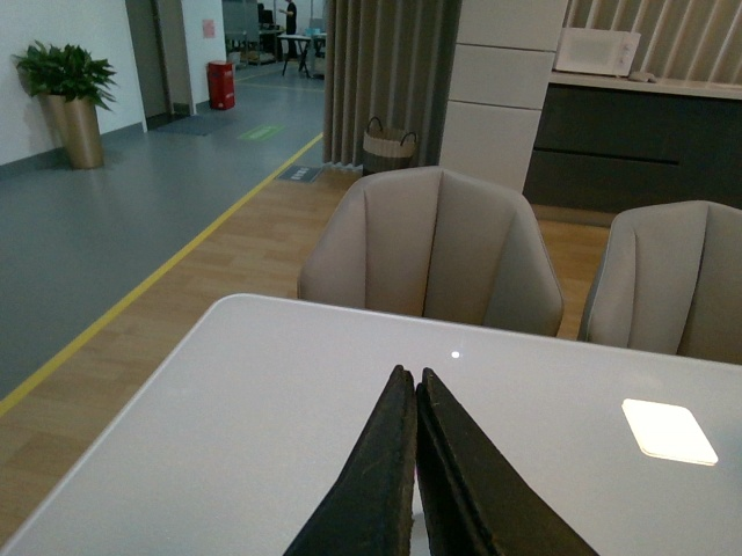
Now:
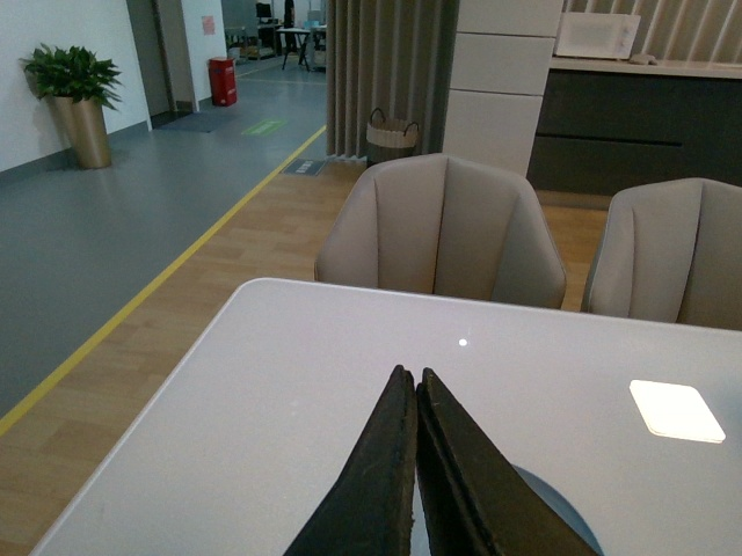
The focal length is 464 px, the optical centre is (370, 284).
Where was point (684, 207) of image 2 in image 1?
[688, 231]
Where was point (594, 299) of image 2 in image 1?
[593, 325]
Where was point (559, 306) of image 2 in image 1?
[555, 333]
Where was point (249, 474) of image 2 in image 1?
[209, 518]
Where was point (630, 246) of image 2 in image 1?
[631, 269]
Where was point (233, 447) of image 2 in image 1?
[194, 485]
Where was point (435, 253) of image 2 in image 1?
[426, 270]
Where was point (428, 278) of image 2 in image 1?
[418, 296]
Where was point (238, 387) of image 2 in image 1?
[205, 414]
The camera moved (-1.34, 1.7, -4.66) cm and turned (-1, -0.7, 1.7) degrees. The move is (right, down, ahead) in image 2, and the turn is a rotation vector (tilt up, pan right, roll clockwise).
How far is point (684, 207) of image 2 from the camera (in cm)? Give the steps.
Same point in image 1: (688, 231)
Lens distortion: small
Without the rotation = (688, 231) rotated by (1, 0.7, -1.7) degrees = (695, 213)
Parallax in x = 695 − 684 = 11 px
Pixels from centre = 695 − 370 = 325 px
Depth = (focal length × move right − pixels from centre × move ahead) ÷ parallax = (464 × (-1.34) − 325 × (-4.66)) ÷ 11 = (-621.76 − (-1514.5)) ÷ 11 = 892.74 ÷ 11 = 81.2 cm
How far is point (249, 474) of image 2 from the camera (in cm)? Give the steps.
Same point in image 1: (209, 518)
Lens distortion: small
Without the rotation = (209, 518) rotated by (1, 0.7, -1.7) degrees = (223, 512)
Parallax in y = 512 − 474 = 38 px
Pixels from centre = 512 − 284 = 228 px
Depth = (focal length × move down − pixels from centre × move ahead) ÷ parallax = (464 × 1.7 − 228 × (-4.66)) ÷ 38 = (788.8 − (-1062.48)) ÷ 38 = 1851.28 ÷ 38 = 48.7 cm
